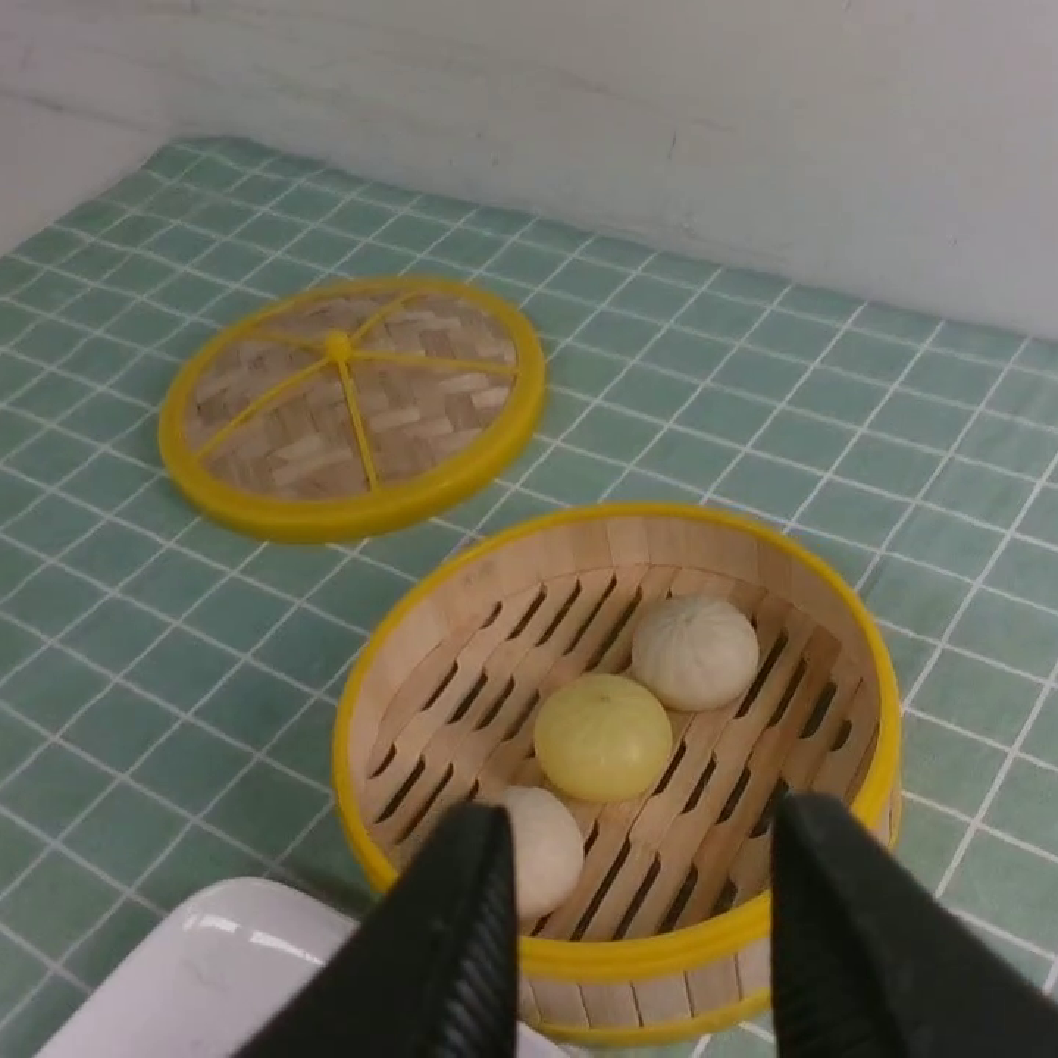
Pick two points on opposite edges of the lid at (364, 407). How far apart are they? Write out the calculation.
Actual span ≈ 22.1 cm
Endpoints: (161, 445), (542, 374)
Span in pixels = √((542 - 161)² + (445 - 374)²) = 388 px
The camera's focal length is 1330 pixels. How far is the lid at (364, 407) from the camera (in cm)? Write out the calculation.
Depth = focal length × actual span / span in pixels = 1330 × 22.1 / 388 = 75.8 cm
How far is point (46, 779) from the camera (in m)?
0.624
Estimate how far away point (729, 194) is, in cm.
78.8
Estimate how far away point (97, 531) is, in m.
0.754
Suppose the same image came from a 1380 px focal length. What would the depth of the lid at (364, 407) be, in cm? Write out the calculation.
Depth = focal length × actual span / span in pixels = 1380 × 22.1 / 388 = 78.6 cm
